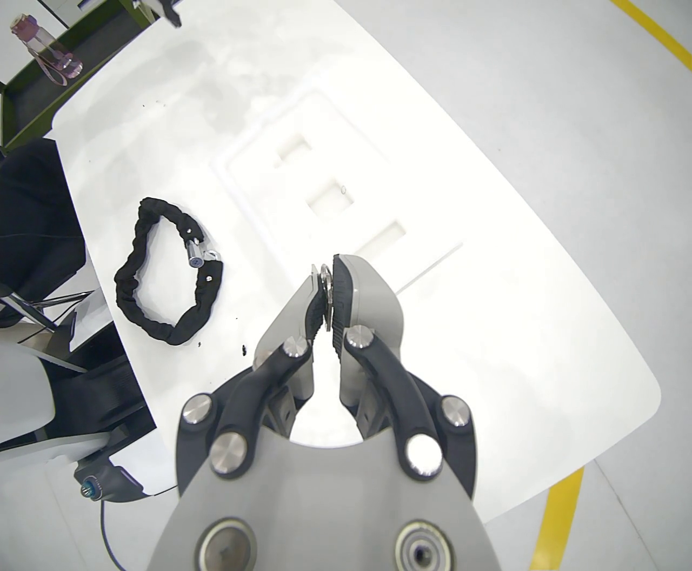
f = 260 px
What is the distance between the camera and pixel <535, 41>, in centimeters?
About 93.7 centimeters
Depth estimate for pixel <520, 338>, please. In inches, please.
About 11.6 inches
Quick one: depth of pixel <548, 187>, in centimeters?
About 86.0 centimeters
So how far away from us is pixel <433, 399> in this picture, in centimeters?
About 7.5 centimeters
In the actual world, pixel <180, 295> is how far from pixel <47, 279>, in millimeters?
About 550 millimeters
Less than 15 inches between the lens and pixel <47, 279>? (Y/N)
N
